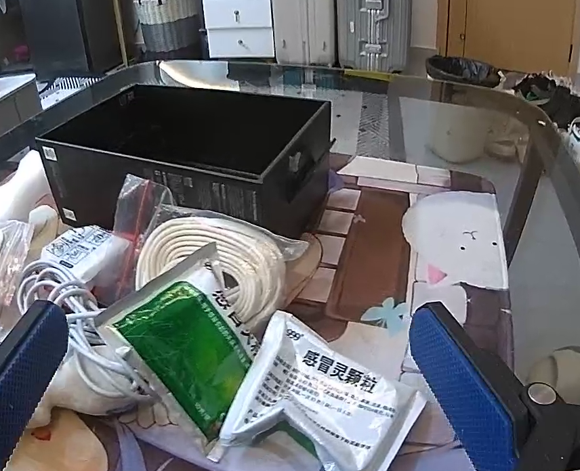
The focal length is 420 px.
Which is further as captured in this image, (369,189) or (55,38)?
(55,38)

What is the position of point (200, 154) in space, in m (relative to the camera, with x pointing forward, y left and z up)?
(0.337, 0.074, 0.067)

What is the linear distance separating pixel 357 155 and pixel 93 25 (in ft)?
7.36

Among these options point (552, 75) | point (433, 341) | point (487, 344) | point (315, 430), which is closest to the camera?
point (433, 341)

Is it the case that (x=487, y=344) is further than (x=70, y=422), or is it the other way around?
(x=487, y=344)

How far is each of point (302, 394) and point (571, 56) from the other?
263.8 centimetres

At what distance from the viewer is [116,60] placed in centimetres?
219.0

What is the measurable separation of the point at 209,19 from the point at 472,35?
1466 millimetres

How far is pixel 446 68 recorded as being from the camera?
1.19 metres

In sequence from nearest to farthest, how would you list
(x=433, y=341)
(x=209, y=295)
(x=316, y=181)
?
(x=433, y=341), (x=209, y=295), (x=316, y=181)

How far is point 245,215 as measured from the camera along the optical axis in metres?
0.21

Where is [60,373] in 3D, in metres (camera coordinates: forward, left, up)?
(0.163, 0.103, -0.067)

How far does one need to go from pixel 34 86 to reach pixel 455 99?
1.12 m

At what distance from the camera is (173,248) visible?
0.690ft

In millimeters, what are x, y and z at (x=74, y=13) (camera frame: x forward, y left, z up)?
(1836, 1178, 1221)

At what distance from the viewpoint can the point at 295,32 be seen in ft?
5.84

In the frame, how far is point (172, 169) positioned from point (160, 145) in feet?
0.50

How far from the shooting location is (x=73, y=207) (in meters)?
0.27

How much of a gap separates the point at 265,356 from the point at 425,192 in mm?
206

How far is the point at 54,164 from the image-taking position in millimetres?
249

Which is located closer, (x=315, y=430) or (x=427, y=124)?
(x=315, y=430)

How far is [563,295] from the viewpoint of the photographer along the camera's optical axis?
0.23m

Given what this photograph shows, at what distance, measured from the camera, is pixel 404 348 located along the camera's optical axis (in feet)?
0.68
